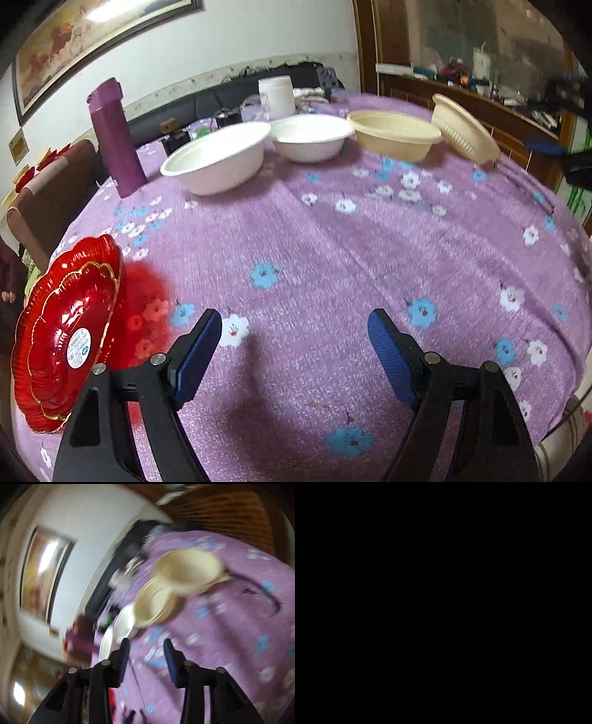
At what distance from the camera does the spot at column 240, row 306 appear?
152 mm
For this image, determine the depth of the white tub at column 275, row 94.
452 mm
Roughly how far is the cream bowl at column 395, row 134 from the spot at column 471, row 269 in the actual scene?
179 mm
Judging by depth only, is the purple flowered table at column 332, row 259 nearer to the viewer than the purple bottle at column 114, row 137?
yes
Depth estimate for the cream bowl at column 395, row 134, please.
232 mm
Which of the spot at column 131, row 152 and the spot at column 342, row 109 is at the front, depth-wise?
the spot at column 131, row 152
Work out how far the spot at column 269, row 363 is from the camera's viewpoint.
121 mm
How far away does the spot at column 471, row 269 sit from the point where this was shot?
144 mm
